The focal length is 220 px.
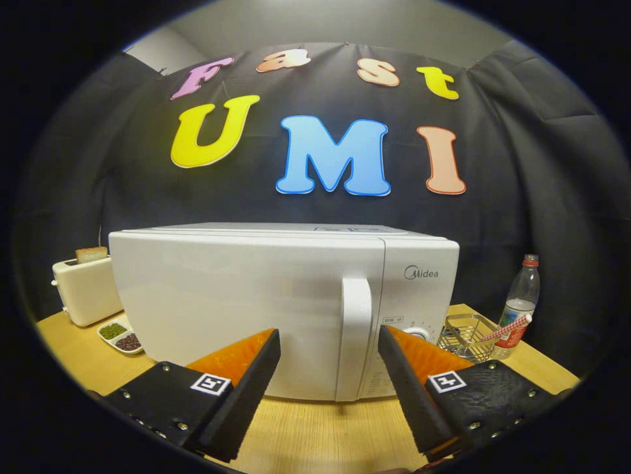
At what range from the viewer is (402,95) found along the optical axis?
0.587 m

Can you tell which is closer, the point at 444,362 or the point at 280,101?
the point at 444,362

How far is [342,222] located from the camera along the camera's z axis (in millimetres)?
584

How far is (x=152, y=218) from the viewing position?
587 millimetres

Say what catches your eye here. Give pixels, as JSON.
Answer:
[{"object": "small white two-part dish", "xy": [121, 339]}, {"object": "red-and-white striped stick", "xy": [508, 327]}, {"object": "dial", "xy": [417, 332]}]

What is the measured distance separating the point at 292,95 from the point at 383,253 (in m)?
0.729

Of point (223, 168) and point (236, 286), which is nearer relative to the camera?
point (236, 286)

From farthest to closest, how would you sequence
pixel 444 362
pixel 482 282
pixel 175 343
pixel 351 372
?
pixel 482 282 → pixel 175 343 → pixel 351 372 → pixel 444 362

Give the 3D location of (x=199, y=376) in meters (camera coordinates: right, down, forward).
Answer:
(-0.054, 0.070, 0.066)

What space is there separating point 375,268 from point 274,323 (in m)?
0.096

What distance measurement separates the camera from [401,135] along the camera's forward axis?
583mm

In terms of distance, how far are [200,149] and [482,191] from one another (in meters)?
0.959

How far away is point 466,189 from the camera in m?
0.574

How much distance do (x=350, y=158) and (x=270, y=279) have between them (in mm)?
534

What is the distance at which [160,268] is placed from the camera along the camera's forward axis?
165mm

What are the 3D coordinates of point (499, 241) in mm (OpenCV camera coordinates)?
(638, 8, 548)

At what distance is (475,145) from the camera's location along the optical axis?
0.567 meters

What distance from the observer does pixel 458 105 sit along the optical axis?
577 mm
